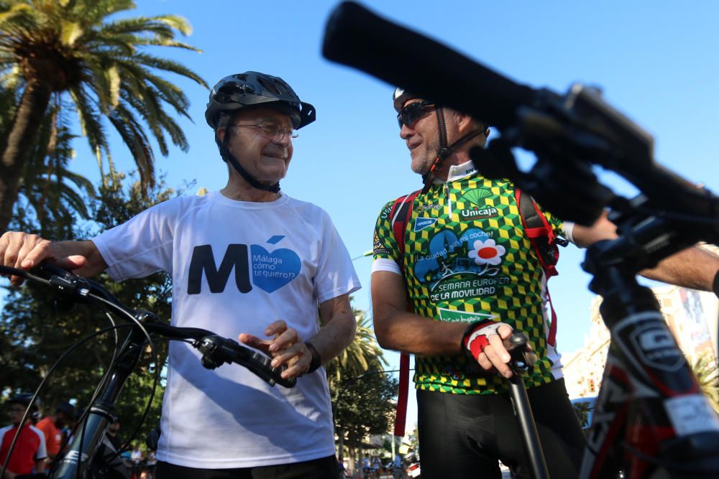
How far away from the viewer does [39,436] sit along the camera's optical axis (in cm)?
831

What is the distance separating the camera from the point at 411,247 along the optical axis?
9.65ft

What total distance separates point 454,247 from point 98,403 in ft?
5.27

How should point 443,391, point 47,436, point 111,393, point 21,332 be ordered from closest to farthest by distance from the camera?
1. point 111,393
2. point 443,391
3. point 47,436
4. point 21,332

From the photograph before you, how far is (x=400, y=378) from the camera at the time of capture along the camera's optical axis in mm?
2889

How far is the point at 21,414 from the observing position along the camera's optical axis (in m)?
8.31

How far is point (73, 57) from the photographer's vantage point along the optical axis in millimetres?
13180

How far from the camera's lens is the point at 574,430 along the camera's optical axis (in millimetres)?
2484

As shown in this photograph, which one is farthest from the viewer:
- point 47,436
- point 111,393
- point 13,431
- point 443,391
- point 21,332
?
point 21,332

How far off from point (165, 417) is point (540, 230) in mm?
1891

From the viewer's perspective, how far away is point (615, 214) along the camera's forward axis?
1.11m

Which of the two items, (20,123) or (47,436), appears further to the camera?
(20,123)

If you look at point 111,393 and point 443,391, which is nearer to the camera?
point 111,393

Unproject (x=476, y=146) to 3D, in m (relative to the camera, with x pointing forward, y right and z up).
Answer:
(1.11, 0.21, 0.17)

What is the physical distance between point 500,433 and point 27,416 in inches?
69.5

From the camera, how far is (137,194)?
20.0 metres

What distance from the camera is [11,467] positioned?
7461 millimetres

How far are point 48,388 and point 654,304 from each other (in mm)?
20499

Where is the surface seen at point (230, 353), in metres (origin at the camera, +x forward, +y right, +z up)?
(2.06, -0.44, -0.39)

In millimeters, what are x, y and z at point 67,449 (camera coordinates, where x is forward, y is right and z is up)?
(2066, -993, -716)

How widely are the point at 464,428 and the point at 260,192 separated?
1655 millimetres

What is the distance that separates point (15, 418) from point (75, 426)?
25.0 feet

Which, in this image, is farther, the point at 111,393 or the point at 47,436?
the point at 47,436
